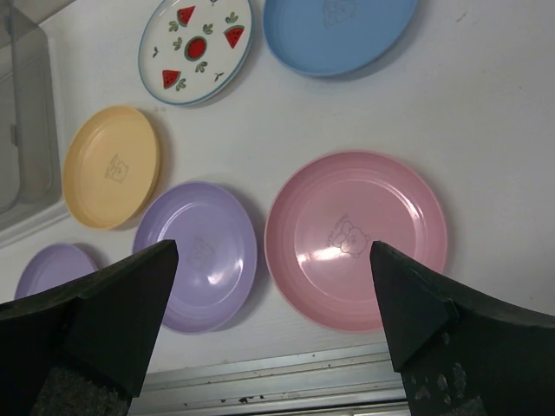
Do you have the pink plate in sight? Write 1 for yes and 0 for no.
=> 1
